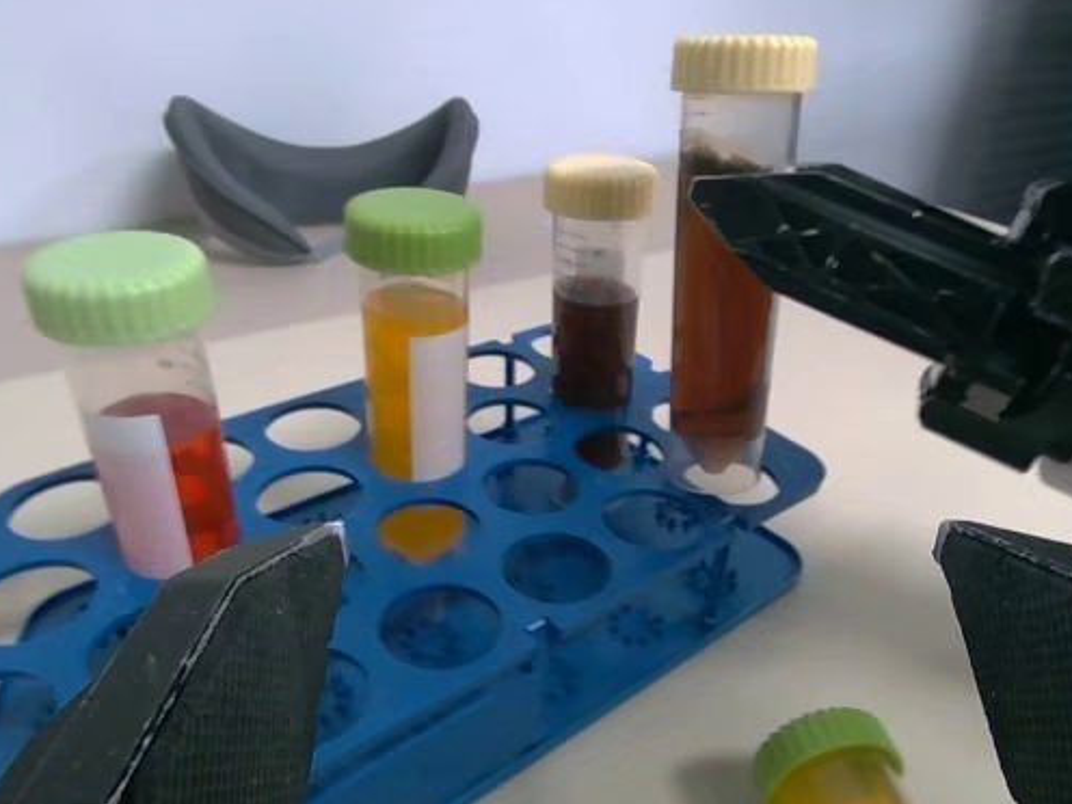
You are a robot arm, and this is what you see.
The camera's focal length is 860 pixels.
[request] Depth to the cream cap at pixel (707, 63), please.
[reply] 194 mm.
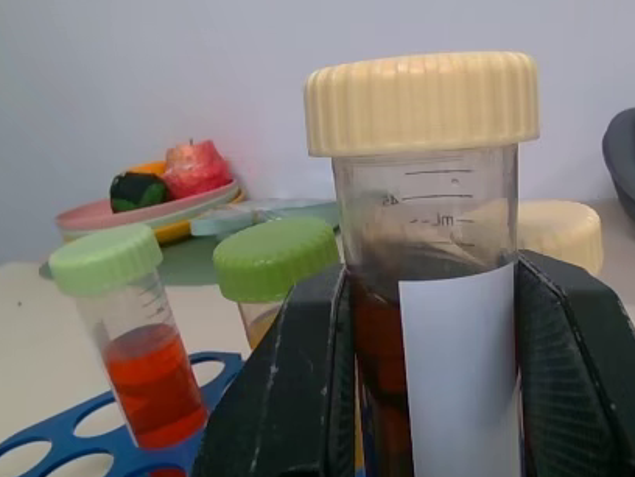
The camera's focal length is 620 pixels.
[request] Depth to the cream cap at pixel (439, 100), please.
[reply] 77 mm.
